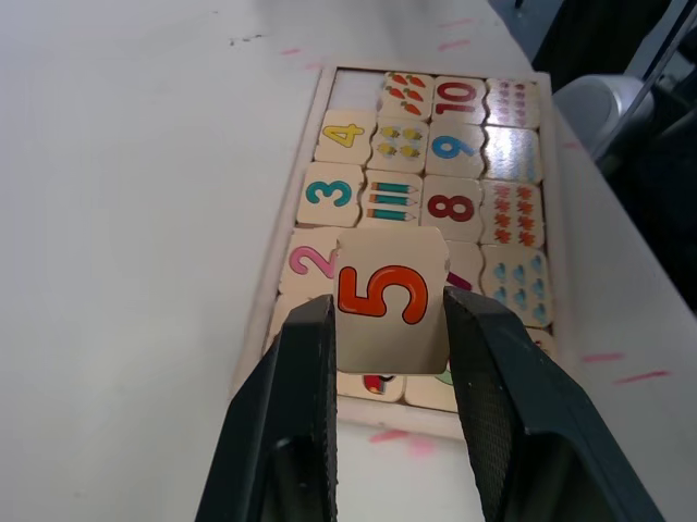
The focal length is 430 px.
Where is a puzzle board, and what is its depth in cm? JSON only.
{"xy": [317, 143], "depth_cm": 23.7}
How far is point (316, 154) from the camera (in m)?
0.231
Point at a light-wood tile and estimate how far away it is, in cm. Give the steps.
Location: (391, 300)
Edge pixels: (390, 227), (390, 373)
Apparent size = 373 − 227 = 146 px
Real size ≈ 3.5 cm
Depth = focal length × real size ÷ apparent size = 430 × 3.5 ÷ 146 = 10.3 cm
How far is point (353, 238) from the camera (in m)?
0.107
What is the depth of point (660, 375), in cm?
17.1
